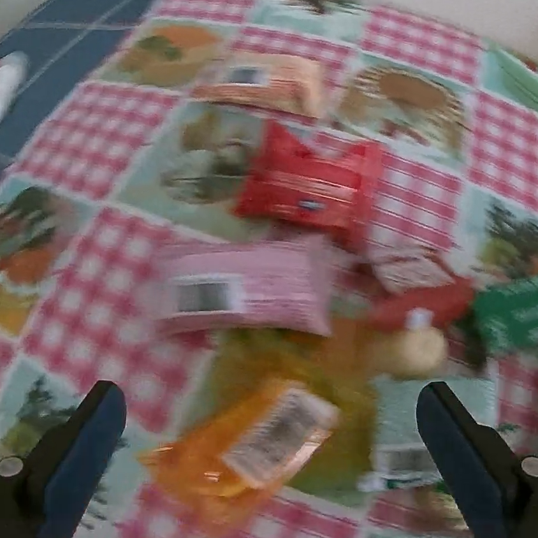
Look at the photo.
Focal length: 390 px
**Question:** If a finger tracing straight across the picture must touch the orange packet located at [236, 460] before the green packet located at [523, 313], does it start from the left or right?
[a] right
[b] left
**Answer:** [b]

**Question:** Would the green packet located at [523, 313] have to move rightward in the image to sit directly above or below the white barcode label located at [296, 426]?
[a] yes
[b] no
**Answer:** [b]

**Question:** After turning the picture upside down, would the orange packet located at [236, 460] end up nearer the top edge than the green packet located at [523, 313]?
[a] yes
[b] no
**Answer:** [a]

**Question:** Scanning upward from the bottom edge of the image, which of the orange packet located at [236, 460] or the pink packet located at [268, 282] do you hit last?
[a] the pink packet
[b] the orange packet
**Answer:** [a]

**Question:** If the image is read out row by row starting from the top, is the pink packet located at [268, 282] reached after the white barcode label located at [296, 426]?
[a] yes
[b] no
**Answer:** [b]

